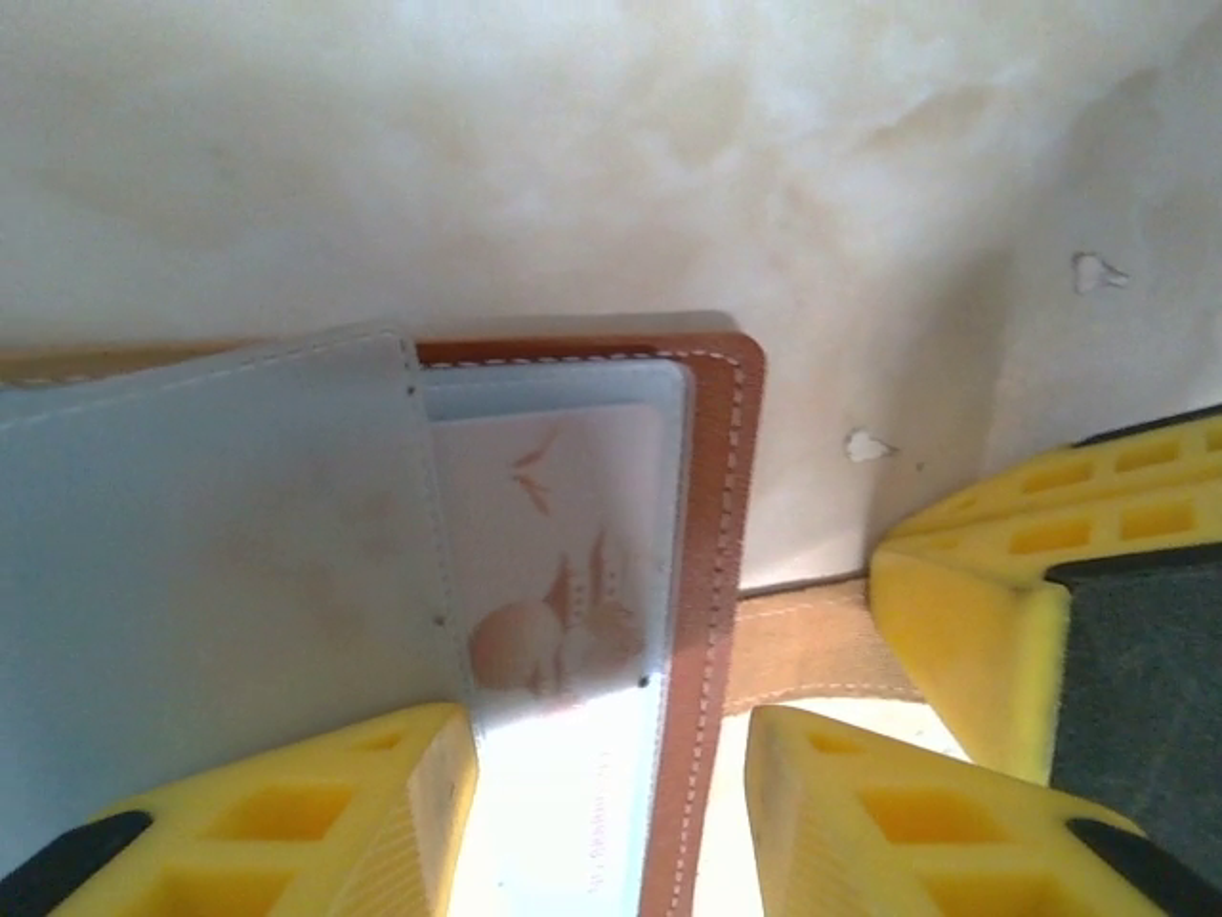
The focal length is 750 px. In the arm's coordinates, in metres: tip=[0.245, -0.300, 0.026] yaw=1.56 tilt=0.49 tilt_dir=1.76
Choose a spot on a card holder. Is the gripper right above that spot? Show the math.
Card holder: pixel (722, 497)
Where the gripper would land: (568, 692)
Error right in the image ≈ 0.024 m
Error up in the image ≈ 0.025 m
Image right, in the arm's axes = (cos(yaw), sin(yaw)) = (cos(1.56), sin(1.56)) = (0.011, 1.000)
Image up, in the arm's axes = (-sin(yaw), cos(yaw)) = (-1.000, 0.011)
Move = error right * image right + error up * image up = 0.024 * (0.011, 1.000) + 0.025 * (-1.000, 0.011) = (-0.025, 0.024) m
New position = tip + move = (0.245, -0.300) + (-0.025, 0.024) = (0.220, -0.276) m
Length of the move = sqrt((-0.025)^2 + 0.024^2) = 0.035 m
Lined up (within 0.02 m)? 0.035 >= 0.02, so no
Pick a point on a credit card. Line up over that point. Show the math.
Credit card: pixel (564, 574)
Where the gripper would land: (568, 692)
Error right in the image ≈ 0.000 m
Error up in the image ≈ 0.019 m
Image right, in the arm's axes = (cos(yaw), sin(yaw)) = (cos(1.56), sin(1.56)) = (0.011, 1.000)
Image up, in the arm's axes = (-sin(yaw), cos(yaw)) = (-1.000, 0.011)
Move = error right * image right + error up * image up = 0.000 * (0.011, 1.000) + 0.019 * (-1.000, 0.011) = (-0.019, 0.000) m
New position = tip + move = (0.245, -0.300) + (-0.019, 0.000) = (0.226, -0.300) m
Length of the move = sqrt((-0.019)^2 + 0.000^2) = 0.019 m
Lined up before the move (within 0.02 m)? 0.019 < 0.02, so yes
